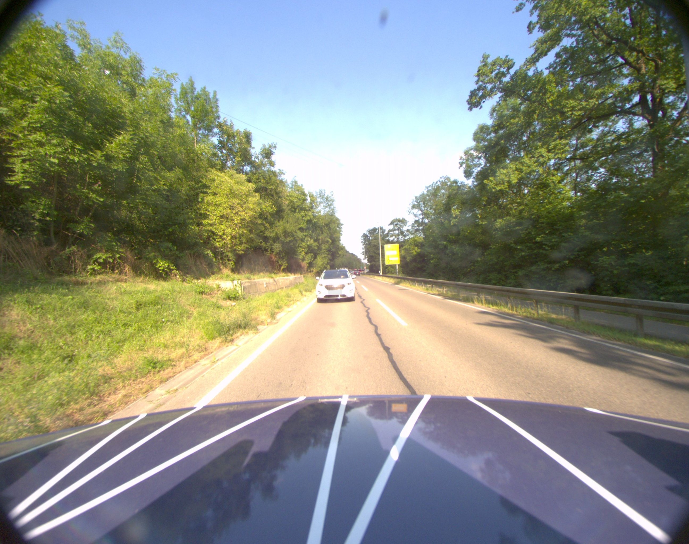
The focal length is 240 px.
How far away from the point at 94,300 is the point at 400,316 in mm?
8426

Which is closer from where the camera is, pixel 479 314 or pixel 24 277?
pixel 24 277

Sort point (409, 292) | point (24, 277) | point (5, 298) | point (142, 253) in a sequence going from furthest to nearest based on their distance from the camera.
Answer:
point (409, 292)
point (142, 253)
point (24, 277)
point (5, 298)

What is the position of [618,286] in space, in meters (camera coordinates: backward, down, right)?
(-9.40, 0.44, 10.60)

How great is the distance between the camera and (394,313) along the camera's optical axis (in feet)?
29.9

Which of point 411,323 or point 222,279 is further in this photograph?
point 222,279

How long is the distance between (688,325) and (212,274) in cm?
1553

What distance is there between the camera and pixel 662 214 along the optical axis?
8969 mm

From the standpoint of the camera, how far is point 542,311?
345 inches

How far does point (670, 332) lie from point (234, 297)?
1320 centimetres

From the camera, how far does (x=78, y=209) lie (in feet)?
24.5

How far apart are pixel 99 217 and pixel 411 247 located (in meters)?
29.3

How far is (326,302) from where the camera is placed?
514 inches

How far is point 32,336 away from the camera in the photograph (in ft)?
13.3

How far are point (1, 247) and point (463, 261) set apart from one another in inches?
875

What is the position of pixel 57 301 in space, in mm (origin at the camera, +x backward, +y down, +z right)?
(-5140, 573, -6134)

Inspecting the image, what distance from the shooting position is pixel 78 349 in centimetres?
423

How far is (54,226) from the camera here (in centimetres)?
711

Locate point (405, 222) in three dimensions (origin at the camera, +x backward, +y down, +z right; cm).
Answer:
(-6690, -1443, 1640)

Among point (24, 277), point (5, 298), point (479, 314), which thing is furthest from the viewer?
point (479, 314)

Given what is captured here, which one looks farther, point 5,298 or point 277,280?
point 277,280

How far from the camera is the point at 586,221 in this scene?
1106 centimetres

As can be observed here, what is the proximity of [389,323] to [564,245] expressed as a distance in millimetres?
8584
